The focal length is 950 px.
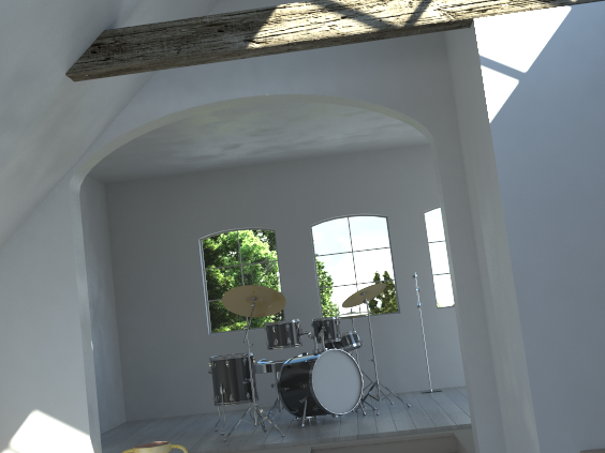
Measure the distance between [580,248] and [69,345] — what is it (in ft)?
11.3

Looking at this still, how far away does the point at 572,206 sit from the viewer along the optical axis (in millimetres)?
5197

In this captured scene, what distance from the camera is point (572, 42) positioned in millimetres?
5272

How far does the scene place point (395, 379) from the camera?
11.5 m

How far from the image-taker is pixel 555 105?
5247 millimetres

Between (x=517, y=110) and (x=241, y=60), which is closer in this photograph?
(x=517, y=110)

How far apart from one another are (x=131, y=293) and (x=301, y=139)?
10.1 feet

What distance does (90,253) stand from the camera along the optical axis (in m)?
10.9

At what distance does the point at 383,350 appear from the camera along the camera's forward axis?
11.6m

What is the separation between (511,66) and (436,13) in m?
0.51

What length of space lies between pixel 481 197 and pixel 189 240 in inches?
251

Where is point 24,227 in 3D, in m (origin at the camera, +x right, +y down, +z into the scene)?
(-1.97, 0.01, 6.63)

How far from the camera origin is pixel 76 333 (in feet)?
21.5

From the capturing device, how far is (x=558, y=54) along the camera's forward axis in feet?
17.3

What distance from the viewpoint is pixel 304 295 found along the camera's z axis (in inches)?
459

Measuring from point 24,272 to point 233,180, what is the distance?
5394 millimetres

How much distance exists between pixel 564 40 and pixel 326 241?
674cm

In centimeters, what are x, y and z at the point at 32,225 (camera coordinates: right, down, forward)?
(-190, -1, 663)

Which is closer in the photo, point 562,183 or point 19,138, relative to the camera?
point 562,183

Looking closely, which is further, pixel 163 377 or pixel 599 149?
pixel 163 377

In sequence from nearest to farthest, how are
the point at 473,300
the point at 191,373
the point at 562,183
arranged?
1. the point at 562,183
2. the point at 473,300
3. the point at 191,373

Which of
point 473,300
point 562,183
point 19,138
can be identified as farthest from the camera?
point 473,300

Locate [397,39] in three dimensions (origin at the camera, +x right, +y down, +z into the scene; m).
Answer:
(0.66, -1.31, 6.61)
